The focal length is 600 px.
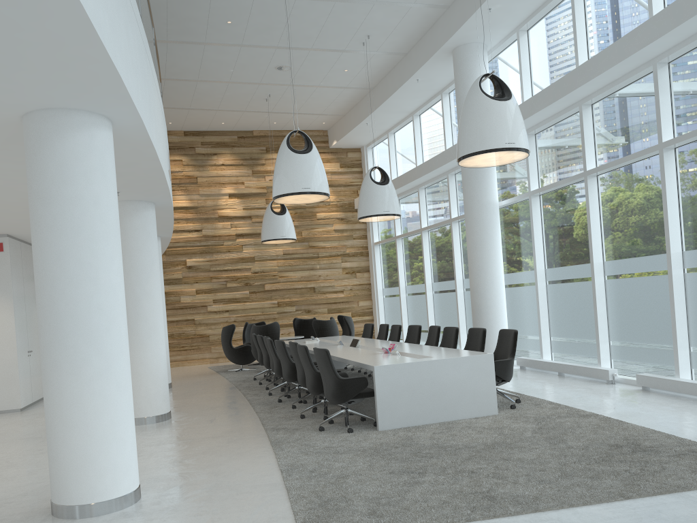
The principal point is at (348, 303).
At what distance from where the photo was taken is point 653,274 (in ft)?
27.0

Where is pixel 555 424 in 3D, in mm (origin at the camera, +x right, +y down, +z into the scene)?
(2198, 1290, 6423)

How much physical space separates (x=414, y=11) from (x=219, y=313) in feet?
32.2

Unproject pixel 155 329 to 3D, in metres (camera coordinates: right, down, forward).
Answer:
(-2.70, 0.37, 8.46)

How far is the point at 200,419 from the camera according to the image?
8437 mm

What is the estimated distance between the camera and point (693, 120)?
7.37 metres

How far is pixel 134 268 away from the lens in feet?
27.3

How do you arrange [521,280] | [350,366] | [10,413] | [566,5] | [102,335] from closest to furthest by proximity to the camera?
[102,335] → [566,5] → [10,413] → [521,280] → [350,366]

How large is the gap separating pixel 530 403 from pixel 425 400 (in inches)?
65.0

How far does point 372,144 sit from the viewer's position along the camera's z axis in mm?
17845

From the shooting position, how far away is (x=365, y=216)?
1181 centimetres

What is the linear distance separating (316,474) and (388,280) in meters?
12.9

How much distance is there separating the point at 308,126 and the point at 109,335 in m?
14.1

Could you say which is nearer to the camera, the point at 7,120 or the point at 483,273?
the point at 7,120

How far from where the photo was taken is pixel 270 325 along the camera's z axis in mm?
13512

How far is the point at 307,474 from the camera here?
5228 millimetres

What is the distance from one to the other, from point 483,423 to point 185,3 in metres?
8.42

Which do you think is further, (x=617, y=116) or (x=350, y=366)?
(x=350, y=366)

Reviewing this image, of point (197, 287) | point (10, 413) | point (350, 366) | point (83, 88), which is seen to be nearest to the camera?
point (83, 88)

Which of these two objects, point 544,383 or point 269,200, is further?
point 269,200

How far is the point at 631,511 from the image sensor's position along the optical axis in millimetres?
3874

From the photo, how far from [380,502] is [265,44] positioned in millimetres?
10266

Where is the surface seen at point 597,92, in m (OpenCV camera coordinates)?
(3.65, -3.09, 8.85)
